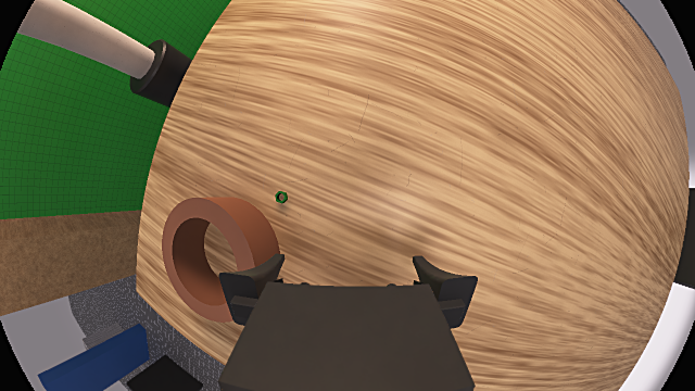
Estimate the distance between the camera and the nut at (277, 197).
19.3 cm
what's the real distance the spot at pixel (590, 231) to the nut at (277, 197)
35.4 cm
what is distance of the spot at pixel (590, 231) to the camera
16.0 cm
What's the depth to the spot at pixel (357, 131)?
19.0 cm
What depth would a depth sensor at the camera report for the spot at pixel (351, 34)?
19.0 cm
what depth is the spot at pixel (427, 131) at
18.3 cm
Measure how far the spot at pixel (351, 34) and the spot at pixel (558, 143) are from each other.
24.6 cm
